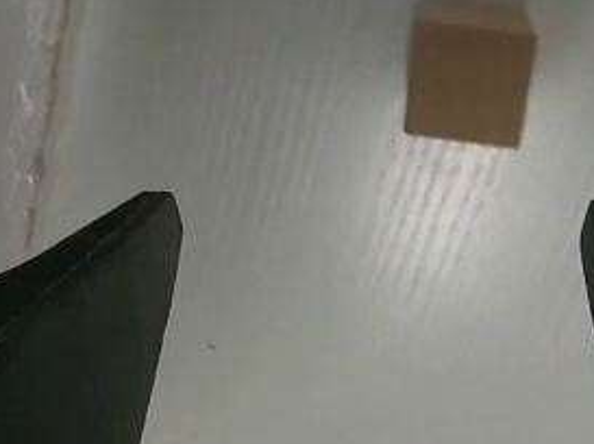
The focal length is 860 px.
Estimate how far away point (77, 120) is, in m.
0.247
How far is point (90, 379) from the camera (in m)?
0.109
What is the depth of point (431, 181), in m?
0.247
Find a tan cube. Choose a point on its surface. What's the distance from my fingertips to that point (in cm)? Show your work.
Where the fingertips would meet: at (372, 231), depth ≈ 14.9 cm
Tan cube: at (471, 46), depth ≈ 20.6 cm
Ahead = object depth - fingertip depth = 20.6 - 14.9 = 5.7 cm
Right of the fingertips ≈ 2.3 cm
Down from the fingertips ≈ -3.6 cm
Straight-line distance = sqrt(ahead^2 + right^2 + down^2) = sqrt(5.7^2 + 2.3^2 + (-3.6)^2) = 7.1 cm
